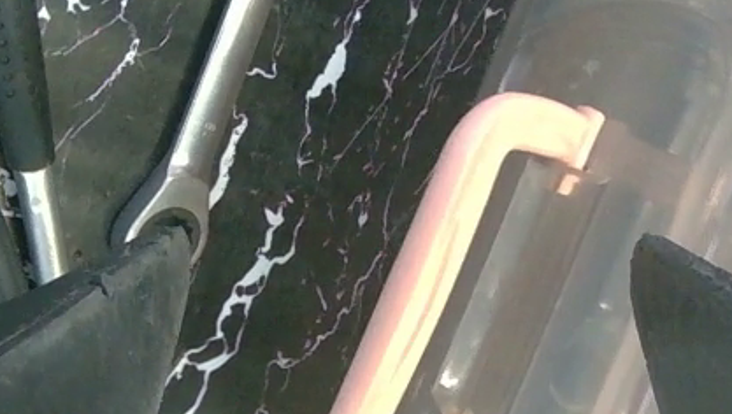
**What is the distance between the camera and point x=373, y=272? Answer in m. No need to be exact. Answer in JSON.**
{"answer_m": 0.41}

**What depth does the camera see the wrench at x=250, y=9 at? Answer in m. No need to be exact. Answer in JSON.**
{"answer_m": 0.28}

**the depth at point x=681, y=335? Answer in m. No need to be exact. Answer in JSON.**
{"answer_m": 0.12}

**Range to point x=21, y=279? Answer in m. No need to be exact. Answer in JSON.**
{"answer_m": 0.26}

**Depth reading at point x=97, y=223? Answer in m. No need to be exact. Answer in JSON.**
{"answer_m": 0.29}

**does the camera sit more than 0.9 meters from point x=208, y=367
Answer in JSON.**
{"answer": false}

